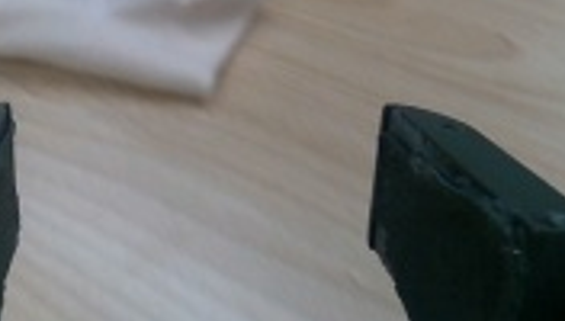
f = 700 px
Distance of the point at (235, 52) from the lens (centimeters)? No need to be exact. Around 23 centimeters.
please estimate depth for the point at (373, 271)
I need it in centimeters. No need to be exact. Estimated at 19 centimeters.
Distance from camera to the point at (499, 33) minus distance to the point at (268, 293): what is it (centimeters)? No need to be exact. The point at (499, 33) is 5 centimeters farther back.
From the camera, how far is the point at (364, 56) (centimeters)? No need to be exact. It's roughly 23 centimeters from the lens.
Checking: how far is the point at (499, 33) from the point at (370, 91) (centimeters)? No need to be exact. Just about 5 centimeters.
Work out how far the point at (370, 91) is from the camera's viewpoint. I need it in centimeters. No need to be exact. Around 22 centimeters.
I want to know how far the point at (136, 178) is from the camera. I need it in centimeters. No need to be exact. Looks like 20 centimeters.
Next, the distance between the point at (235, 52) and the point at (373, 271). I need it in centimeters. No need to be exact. Around 8 centimeters.
